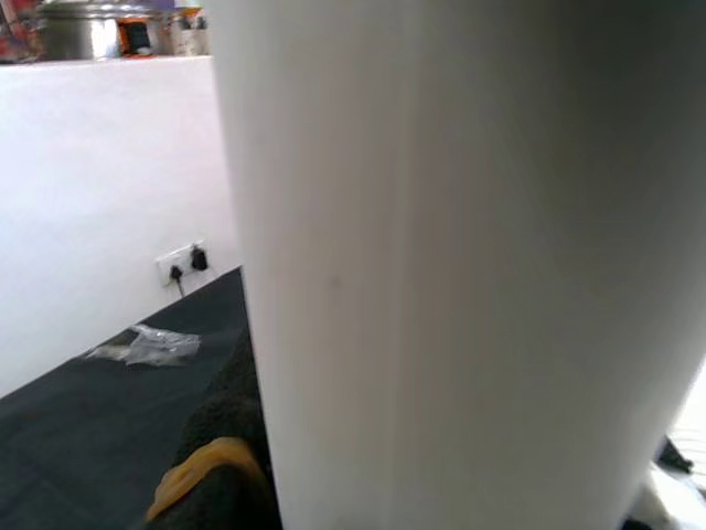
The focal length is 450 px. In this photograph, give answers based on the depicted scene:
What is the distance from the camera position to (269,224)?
44 millimetres

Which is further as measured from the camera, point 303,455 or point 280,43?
point 303,455

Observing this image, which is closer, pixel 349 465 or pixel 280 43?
pixel 280 43

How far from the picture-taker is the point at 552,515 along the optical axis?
0.200ft

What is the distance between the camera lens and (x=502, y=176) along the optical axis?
36 mm

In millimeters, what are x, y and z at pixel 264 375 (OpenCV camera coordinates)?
(-12, 15, 58)

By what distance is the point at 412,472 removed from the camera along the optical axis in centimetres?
5.3

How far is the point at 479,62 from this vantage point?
0.110ft

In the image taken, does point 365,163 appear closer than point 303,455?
Yes

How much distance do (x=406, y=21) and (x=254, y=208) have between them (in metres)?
0.021

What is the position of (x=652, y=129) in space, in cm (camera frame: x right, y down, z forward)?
(2.3, -1.0, 3.4)

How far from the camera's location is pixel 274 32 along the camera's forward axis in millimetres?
36

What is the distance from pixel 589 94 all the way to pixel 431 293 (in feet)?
0.065

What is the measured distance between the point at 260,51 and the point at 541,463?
0.170 ft

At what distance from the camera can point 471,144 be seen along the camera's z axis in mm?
36

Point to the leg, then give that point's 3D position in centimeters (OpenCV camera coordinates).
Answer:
(463, 266), at (1.0, 0.1, 3.9)

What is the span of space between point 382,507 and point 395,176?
4.7 centimetres

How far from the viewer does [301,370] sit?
5.0 cm
